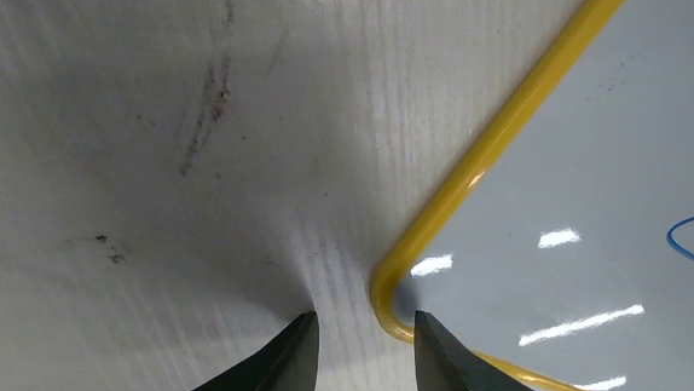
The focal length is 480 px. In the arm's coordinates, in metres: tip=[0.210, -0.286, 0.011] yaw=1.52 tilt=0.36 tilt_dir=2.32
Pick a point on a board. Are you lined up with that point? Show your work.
Board: pixel (584, 200)
Spot straight below the gripper: (360, 310)
Offset right in the picture ≈ 0.074 m
Offset up in the picture ≈ 0.030 m
Picture right, in the arm's axes = (cos(yaw), sin(yaw)) = (cos(1.52), sin(1.52)) = (0.051, 0.999)
Picture up, in the arm's axes = (-sin(yaw), cos(yaw)) = (-0.999, 0.051)
Move = offset right * picture right + offset up * picture up = 0.074 * (0.051, 0.999) + 0.030 * (-0.999, 0.051) = (-0.026, 0.075) m
Goal = tip + move = (0.210, -0.286) + (-0.026, 0.075) = (0.184, -0.211) m
Distance to move = sqrt((-0.026)^2 + 0.075^2) = 0.079 m
Lined up (within 0.02 m)? 0.079 >= 0.02, so no
